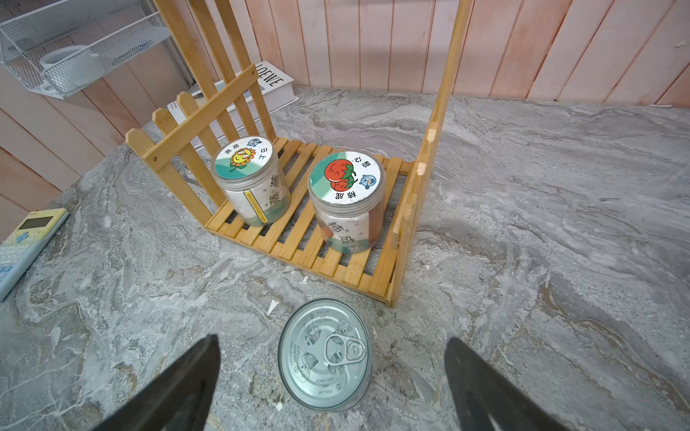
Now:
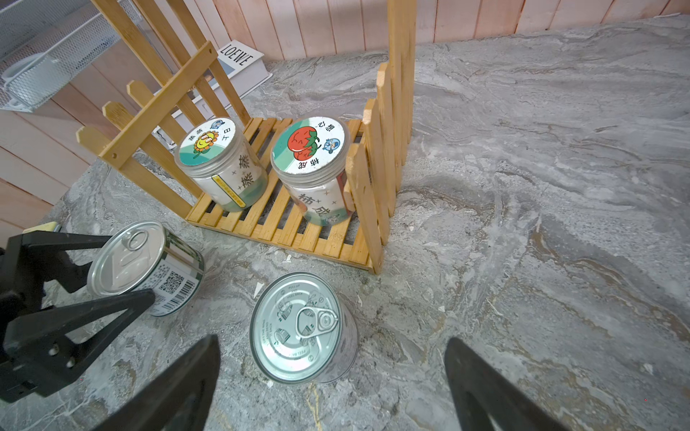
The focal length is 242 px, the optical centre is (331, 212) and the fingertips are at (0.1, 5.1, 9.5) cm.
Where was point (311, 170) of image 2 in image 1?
[348, 202]
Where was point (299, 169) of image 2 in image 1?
[336, 199]
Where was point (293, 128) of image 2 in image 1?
[330, 158]
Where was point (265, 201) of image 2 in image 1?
[286, 220]
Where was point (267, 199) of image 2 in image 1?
[288, 219]
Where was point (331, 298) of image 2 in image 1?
[359, 329]
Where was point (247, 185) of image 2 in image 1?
[273, 203]
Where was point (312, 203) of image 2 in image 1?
[340, 231]
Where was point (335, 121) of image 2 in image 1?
[370, 159]
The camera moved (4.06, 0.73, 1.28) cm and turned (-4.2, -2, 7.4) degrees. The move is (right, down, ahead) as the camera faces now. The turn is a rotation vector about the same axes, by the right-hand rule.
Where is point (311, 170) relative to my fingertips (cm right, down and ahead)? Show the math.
Same point in image 1: (348, 202)
Lens distortion: small
With the camera's turn undone = (348, 202) rotated by (4.2, 2, -7.4) degrees = (354, 181)
Disparity in x = 354 − 311 = 43 px
Pixels from centre = 354 − 331 = 23 px
Depth = (focal length × move right − pixels from centre × move ahead) ÷ disparity = (242 × 4.06 − 23 × 1.28) ÷ 43 = (982.52 − 29.44) ÷ 43 = 953.08 ÷ 43 = 22.2 cm
Right of the camera ≈ -1.8 cm
Down from the camera ≈ -3.6 cm
Offset = (right, down, depth) − fingertips = (-1.8, -3.6, 22.2) − (0.1, 5.1, 9.5) = (-1.9, -8.7, 12.7) cm
Between the fingers? no
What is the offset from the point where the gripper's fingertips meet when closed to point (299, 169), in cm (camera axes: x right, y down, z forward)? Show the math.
Same point in image 1: (336, 199)
Lens distortion: small
With the camera's turn undone = (336, 199) rotated by (4.2, 2, -7.4) degrees = (342, 180)
Disparity in x = 342 − 299 = 43 px
Pixels from centre = 342 − 331 = 11 px
Depth = (focal length × move right − pixels from centre × move ahead) ÷ disparity = (242 × 4.06 − 11 × 1.28) ÷ 43 = (982.52 − 14.08) ÷ 43 = 968.44 ÷ 43 = 22.5 cm
Right of the camera ≈ -2.9 cm
Down from the camera ≈ -3.7 cm
Offset = (right, down, depth) − fingertips = (-2.9, -3.7, 22.5) − (0.1, 5.1, 9.5) = (-3.0, -8.8, 13.0) cm
Between the fingers? no
